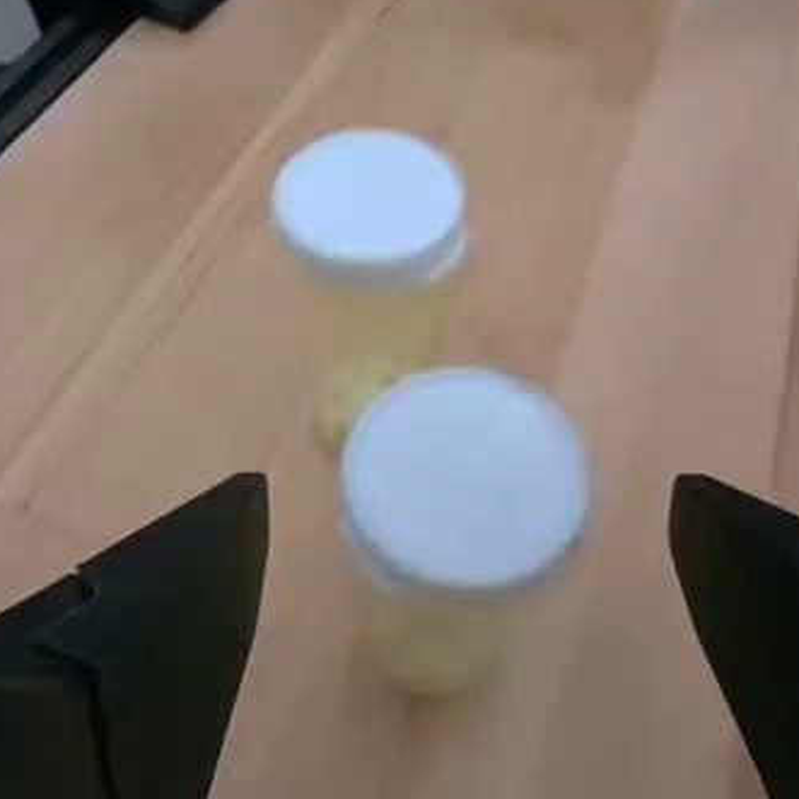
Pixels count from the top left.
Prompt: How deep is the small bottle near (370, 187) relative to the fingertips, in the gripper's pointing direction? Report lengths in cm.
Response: ~1.7 cm

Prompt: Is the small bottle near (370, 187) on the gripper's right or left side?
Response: left

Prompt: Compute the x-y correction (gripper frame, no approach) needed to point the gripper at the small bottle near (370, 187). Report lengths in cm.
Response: 1.6 cm to the left; 4.1 cm up

